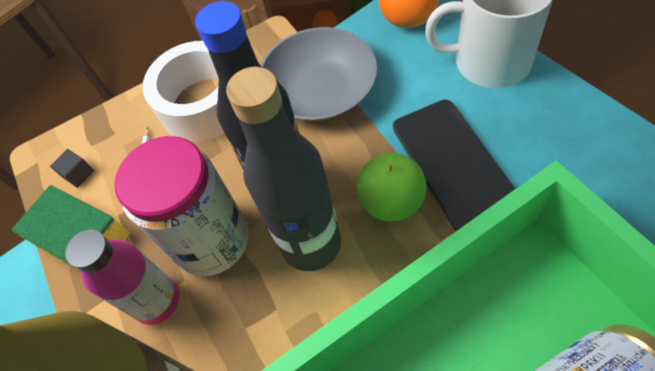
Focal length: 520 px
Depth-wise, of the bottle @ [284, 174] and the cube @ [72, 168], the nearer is the bottle.
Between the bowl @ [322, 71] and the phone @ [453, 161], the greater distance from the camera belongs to the bowl.
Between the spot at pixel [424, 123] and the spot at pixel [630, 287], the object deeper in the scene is the spot at pixel [424, 123].
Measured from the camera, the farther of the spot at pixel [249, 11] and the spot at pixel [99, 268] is the spot at pixel [249, 11].
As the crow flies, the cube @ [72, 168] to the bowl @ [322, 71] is 0.295 m.
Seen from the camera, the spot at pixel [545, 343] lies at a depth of 0.431 m.
